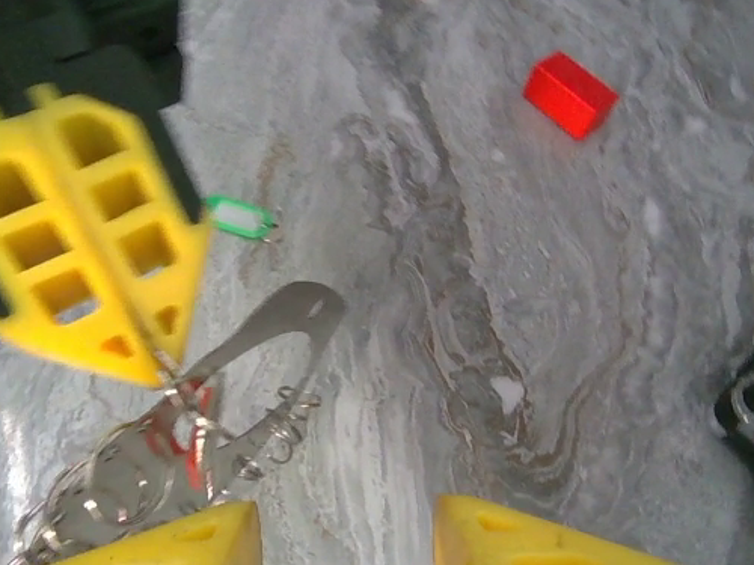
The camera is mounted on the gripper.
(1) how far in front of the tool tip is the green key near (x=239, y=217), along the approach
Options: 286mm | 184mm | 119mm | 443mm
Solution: 286mm
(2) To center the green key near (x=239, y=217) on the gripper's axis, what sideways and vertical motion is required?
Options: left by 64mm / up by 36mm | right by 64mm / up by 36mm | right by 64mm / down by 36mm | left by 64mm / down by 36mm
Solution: left by 64mm / down by 36mm
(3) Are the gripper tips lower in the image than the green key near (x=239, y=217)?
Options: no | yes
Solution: yes
